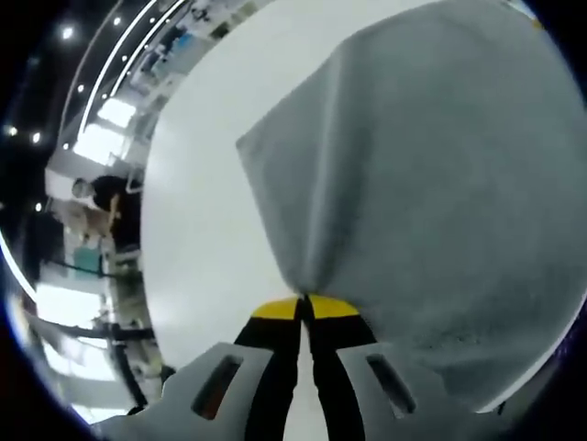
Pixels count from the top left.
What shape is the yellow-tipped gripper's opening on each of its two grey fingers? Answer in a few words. A long, slanted slot
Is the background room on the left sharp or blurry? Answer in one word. Blurry
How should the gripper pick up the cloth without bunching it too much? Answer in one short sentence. Pinch it lightly by an edge or corner and lift it slowly.
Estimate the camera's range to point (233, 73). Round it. approx. 34 centimetres
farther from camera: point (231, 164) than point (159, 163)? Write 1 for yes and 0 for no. 0
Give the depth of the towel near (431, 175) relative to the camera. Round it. approx. 11 centimetres
